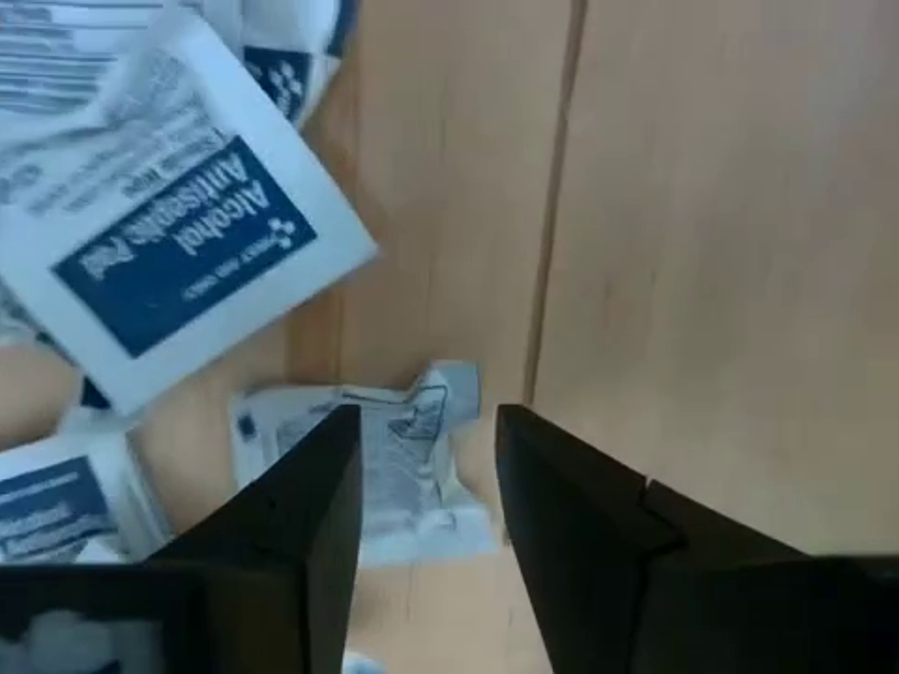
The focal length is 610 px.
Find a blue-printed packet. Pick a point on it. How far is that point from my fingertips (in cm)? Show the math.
Where the fingertips would meet: pixel (444, 440), depth: about 10.9 cm
Blue-printed packet: pixel (165, 223), depth: about 8.8 cm
Ahead = object depth - fingertip depth = 8.8 - 10.9 = -2.1 cm
Right of the fingertips: about -4.2 cm
Down from the fingertips: about -3.5 cm
Straight-line distance = sqrt(ahead^2 + right^2 + down^2) = sqrt((-2.1)^2 + (-4.2)^2 + (-3.5)^2) = 5.9 cm
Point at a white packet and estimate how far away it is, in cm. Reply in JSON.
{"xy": [427, 523], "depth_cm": 12.4}
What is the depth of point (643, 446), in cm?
12.0
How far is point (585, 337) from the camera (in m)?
0.113
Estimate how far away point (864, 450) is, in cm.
12.0
